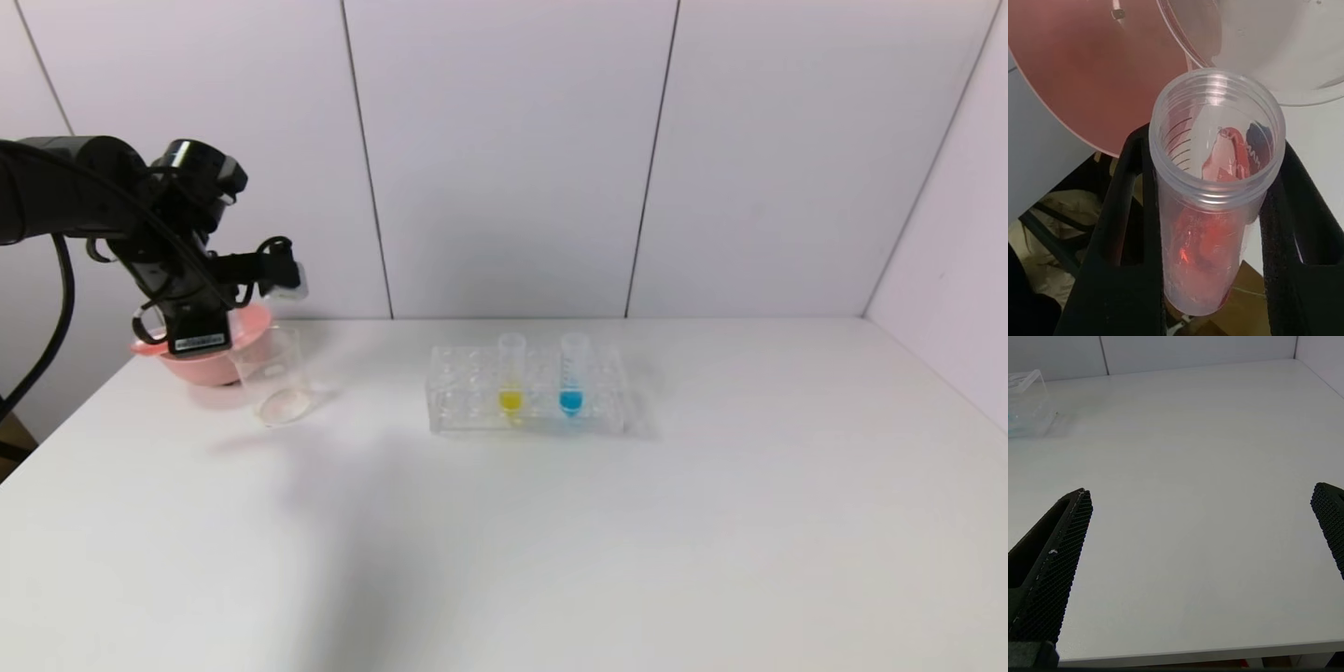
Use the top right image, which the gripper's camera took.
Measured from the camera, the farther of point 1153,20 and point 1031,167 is point 1031,167.
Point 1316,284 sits 2.9 in from the camera.
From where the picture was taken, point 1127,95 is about 11.3 in away.
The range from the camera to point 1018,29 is 10.4 in.
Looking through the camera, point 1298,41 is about 9.2 in away.
